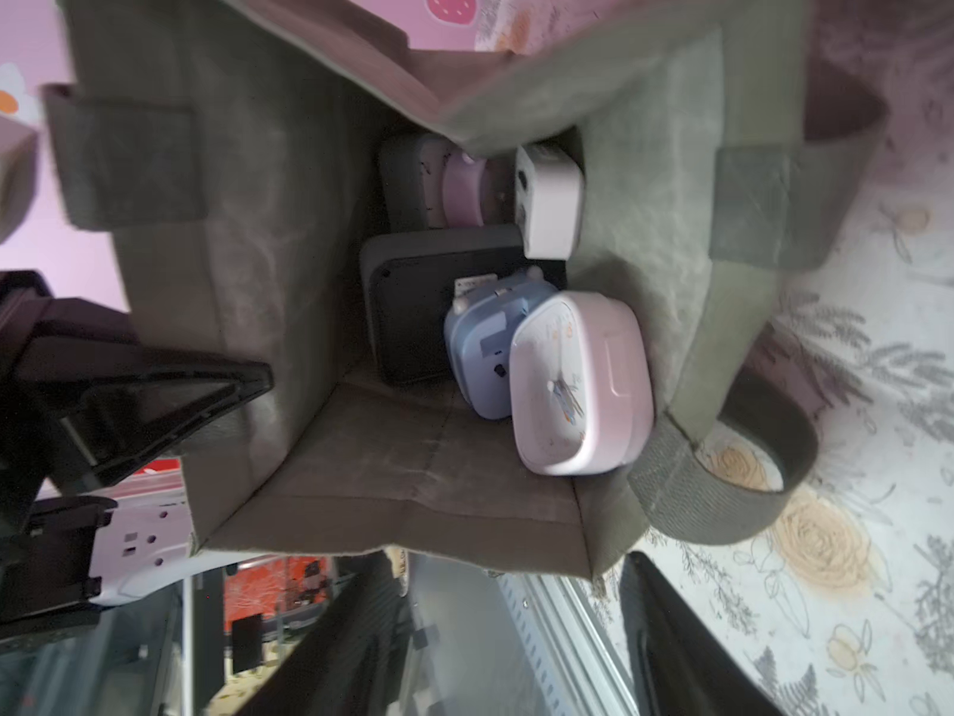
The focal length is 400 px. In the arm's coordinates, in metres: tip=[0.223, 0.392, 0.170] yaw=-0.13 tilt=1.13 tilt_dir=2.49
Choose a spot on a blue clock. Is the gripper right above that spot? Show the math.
Blue clock: at (487, 346)
Where the gripper would land: (835, 482)
Offset right in the image ~ -0.152 m
Offset up in the image ~ 0.055 m
Image right, in the arm's axes = (cos(yaw), sin(yaw)) = (cos(-0.13), sin(-0.13)) = (0.992, -0.130)
Image up, in the arm's axes = (-sin(yaw), cos(yaw)) = (0.130, 0.992)
Move = offset right * image right + offset up * image up = -0.152 * (0.992, -0.130) + 0.055 * (0.130, 0.992) = (-0.144, 0.074) m
Target = tip + move = (0.223, 0.392) + (-0.144, 0.074) = (0.079, 0.466) m
Distance to move = sqrt((-0.144)**2 + 0.074**2) = 0.162 m
Lined up (within 0.02 m)? 0.162 >= 0.02, so no
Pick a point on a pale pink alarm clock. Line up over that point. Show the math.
Pale pink alarm clock: at (579, 384)
Where the gripper would land: (835, 482)
Offset right in the image ~ -0.067 m
Offset up in the image ~ 0.038 m
Image right, in the arm's axes = (cos(yaw), sin(yaw)) = (cos(-0.13), sin(-0.13)) = (0.992, -0.130)
Image up, in the arm's axes = (-sin(yaw), cos(yaw)) = (0.130, 0.992)
Move = offset right * image right + offset up * image up = -0.067 * (0.992, -0.130) + 0.038 * (0.130, 0.992) = (-0.062, 0.046) m
Target = tip + move = (0.223, 0.392) + (-0.062, 0.046) = (0.161, 0.438) m
Distance to move = sqrt((-0.062)**2 + 0.046**2) = 0.077 m
Lined up to begin with (within 0.02 m)? 0.077 >= 0.02, so no
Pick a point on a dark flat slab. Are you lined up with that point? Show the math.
Dark flat slab: at (413, 310)
Where the gripper would land: (835, 482)
Offset right in the image ~ -0.189 m
Offset up in the image ~ 0.078 m
Image right, in the arm's axes = (cos(yaw), sin(yaw)) = (cos(-0.13), sin(-0.13)) = (0.992, -0.130)
Image up, in the arm's axes = (-sin(yaw), cos(yaw)) = (0.130, 0.992)
Move = offset right * image right + offset up * image up = -0.189 * (0.992, -0.130) + 0.078 * (0.130, 0.992) = (-0.177, 0.102) m
Target = tip + move = (0.223, 0.392) + (-0.177, 0.102) = (0.046, 0.494) m
Distance to move = sqrt((-0.177)**2 + 0.102**2) = 0.204 m
Lined up (within 0.02 m)? 0.204 >= 0.02, so no
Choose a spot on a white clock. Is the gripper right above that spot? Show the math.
White clock: at (549, 204)
Where the gripper would land: (835, 482)
Offset right in the image ~ -0.107 m
Offset up in the image ~ 0.130 m
Image right, in the arm's axes = (cos(yaw), sin(yaw)) = (cos(-0.13), sin(-0.13)) = (0.992, -0.130)
Image up, in the arm's axes = (-sin(yaw), cos(yaw)) = (0.130, 0.992)
Move = offset right * image right + offset up * image up = -0.107 * (0.992, -0.130) + 0.130 * (0.130, 0.992) = (-0.089, 0.143) m
Target = tip + move = (0.223, 0.392) + (-0.089, 0.143) = (0.134, 0.535) m
Distance to move = sqrt((-0.089)**2 + 0.143**2) = 0.168 m
Lined up (within 0.02 m)? 0.168 >= 0.02, so no
